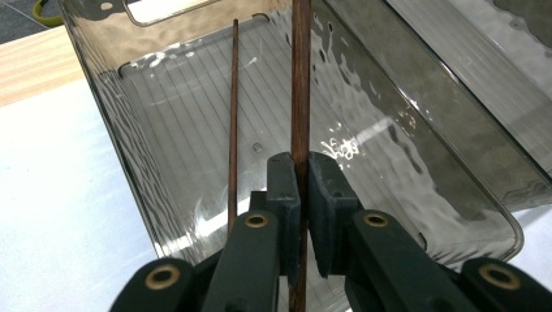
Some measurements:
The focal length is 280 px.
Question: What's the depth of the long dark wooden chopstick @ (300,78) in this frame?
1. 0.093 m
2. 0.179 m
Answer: 1

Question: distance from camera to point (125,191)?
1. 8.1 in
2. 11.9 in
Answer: 1

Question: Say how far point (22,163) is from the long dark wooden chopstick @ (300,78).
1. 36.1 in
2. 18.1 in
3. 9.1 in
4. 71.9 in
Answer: 3

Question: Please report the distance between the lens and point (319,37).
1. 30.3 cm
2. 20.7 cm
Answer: 2

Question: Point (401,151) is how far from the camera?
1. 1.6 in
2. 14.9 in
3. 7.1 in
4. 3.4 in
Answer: 3

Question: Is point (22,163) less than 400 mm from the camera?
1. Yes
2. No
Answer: 1

